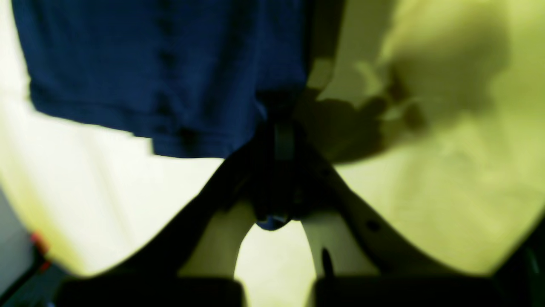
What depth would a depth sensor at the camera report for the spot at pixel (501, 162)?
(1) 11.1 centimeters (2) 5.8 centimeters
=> (1)
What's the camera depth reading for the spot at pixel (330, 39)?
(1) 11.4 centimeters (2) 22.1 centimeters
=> (1)
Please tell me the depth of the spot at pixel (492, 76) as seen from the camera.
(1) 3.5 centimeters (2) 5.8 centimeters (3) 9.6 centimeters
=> (3)
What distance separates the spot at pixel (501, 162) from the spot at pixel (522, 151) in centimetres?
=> 0.9 centimeters
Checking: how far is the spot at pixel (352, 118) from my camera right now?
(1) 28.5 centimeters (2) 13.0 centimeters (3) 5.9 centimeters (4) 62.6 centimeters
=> (2)
